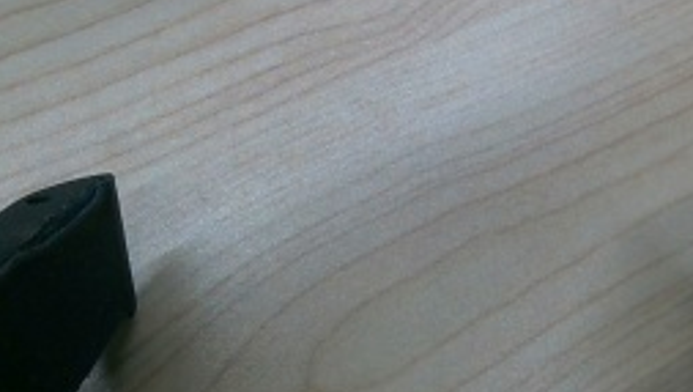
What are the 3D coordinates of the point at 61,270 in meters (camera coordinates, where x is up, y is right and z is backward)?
(-0.009, -0.032, -0.070)

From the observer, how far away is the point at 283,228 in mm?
103

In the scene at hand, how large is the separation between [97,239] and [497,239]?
62 millimetres

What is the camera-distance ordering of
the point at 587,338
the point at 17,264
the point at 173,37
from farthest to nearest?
the point at 173,37
the point at 587,338
the point at 17,264

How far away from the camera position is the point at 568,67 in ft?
0.377

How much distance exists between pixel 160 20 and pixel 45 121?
0.097 ft

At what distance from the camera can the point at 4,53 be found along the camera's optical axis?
0.119 meters

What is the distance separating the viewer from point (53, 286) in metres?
0.068

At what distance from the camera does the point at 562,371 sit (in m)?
0.092

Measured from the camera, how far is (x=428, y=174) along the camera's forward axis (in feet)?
0.348

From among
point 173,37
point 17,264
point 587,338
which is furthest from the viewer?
point 173,37

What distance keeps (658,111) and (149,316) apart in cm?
9.9

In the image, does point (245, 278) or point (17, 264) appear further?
point (245, 278)

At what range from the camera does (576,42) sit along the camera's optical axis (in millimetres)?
117

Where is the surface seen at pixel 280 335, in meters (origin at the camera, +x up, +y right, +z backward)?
(-0.022, -0.010, -0.095)

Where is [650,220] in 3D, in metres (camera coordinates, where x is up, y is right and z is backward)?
(-0.004, 0.054, -0.101)

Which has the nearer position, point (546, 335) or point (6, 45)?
point (546, 335)

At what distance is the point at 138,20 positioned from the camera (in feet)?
0.400

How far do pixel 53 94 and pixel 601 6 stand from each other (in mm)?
110

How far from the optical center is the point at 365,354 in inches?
3.69

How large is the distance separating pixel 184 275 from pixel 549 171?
0.066m

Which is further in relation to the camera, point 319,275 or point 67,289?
point 319,275

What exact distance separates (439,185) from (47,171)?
2.74 inches
